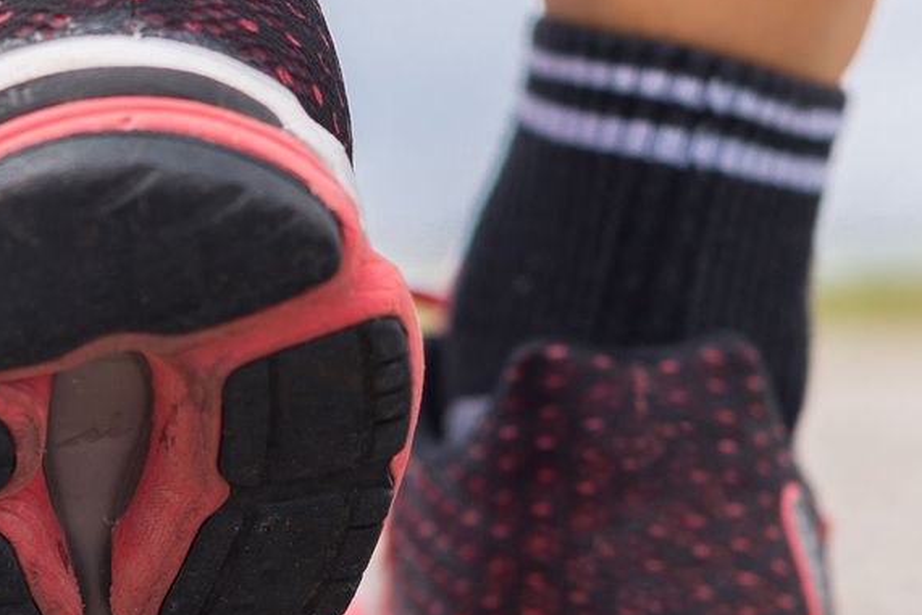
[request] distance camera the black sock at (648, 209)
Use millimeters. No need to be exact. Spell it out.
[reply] five hundred thirty millimetres
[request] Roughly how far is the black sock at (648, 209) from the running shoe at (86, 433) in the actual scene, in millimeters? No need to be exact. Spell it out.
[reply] one hundred fifty millimetres
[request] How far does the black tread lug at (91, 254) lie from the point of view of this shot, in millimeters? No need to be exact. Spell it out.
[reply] three hundred eighty-six millimetres
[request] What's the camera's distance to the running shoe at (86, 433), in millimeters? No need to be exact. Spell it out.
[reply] four hundred eighteen millimetres
